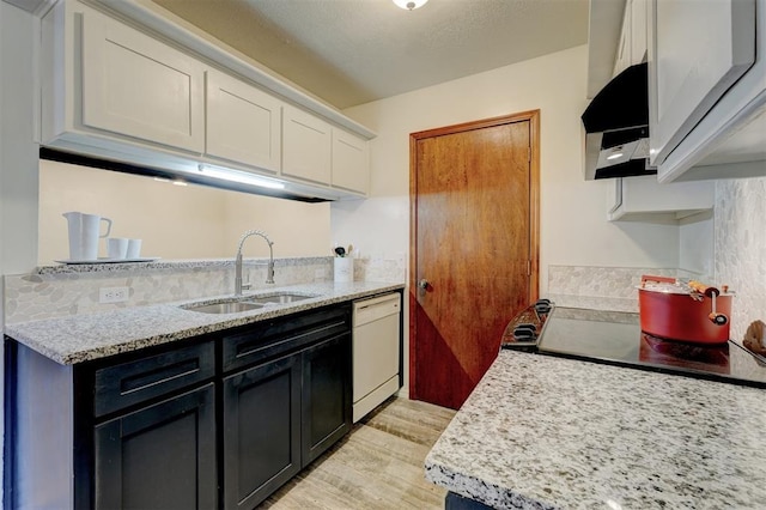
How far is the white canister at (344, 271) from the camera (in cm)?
277.1
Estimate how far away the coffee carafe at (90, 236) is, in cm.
145.7
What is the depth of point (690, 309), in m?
1.082
